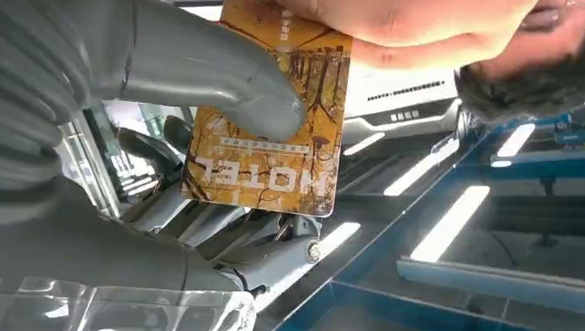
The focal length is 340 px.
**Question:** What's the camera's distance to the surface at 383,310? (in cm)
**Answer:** Approximately 222.0 cm.

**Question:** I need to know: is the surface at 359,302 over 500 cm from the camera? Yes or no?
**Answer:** No.

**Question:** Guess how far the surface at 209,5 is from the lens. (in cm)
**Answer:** Approximately 347.7 cm.

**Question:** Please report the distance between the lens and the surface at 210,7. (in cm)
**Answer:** Approximately 348.1 cm.

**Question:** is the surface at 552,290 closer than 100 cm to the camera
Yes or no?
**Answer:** No.

